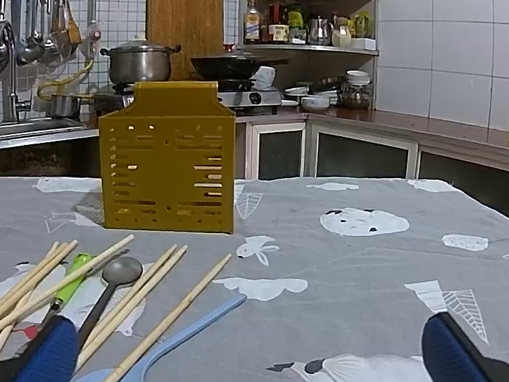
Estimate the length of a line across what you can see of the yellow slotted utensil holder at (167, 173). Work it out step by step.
True size ≈ 15.0 cm
Edge pixels: (100, 155), (234, 157)
Size in the image = √((234 − 100)² + (157 − 155)²) = 134 px
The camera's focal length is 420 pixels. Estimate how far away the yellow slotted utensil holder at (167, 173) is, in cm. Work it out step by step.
Distance = focal length × true size / size in the image = 420 × 15.0 / 134 = 47.0 cm
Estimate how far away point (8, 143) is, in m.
1.054
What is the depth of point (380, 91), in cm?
209.0
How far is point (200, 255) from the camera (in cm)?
40.5
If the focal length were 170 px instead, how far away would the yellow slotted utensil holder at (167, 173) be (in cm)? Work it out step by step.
Distance = focal length × true size / size in the image = 170 × 15.0 / 134 = 19.0 cm
